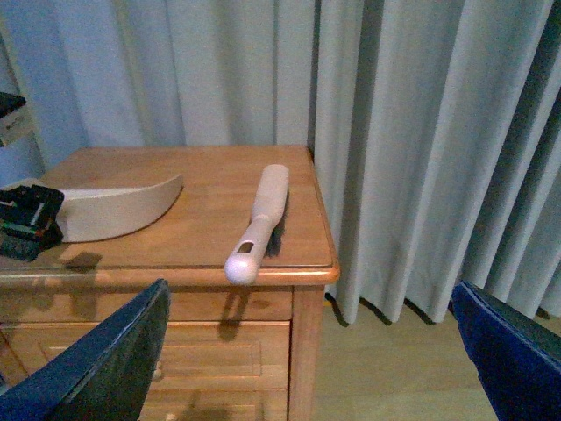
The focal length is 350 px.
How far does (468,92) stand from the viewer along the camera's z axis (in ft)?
2.244

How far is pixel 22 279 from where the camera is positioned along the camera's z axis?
38.9 cm

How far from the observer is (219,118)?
732 millimetres

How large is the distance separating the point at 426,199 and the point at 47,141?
808 millimetres

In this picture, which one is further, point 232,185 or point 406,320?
point 406,320

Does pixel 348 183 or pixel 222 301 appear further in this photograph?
pixel 348 183

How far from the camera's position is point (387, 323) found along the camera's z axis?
37.07 inches

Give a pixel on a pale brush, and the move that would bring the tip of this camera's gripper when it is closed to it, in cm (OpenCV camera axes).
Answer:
(259, 224), offset (-2.8, -1.3, 23.8)

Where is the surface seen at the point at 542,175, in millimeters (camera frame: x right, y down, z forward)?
(559, -83, 737)

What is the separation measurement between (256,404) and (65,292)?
0.323 m

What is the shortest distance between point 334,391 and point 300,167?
0.506 m

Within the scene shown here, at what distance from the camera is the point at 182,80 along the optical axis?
0.682 meters

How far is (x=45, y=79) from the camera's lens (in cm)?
66.9

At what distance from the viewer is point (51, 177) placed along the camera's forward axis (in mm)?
615

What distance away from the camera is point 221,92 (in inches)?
27.61

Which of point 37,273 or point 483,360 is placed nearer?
point 483,360

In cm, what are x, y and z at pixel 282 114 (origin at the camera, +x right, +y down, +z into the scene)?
(0.5, -20.9, 72.8)

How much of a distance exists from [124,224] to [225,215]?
13.5 centimetres

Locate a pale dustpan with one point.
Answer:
[114, 206]
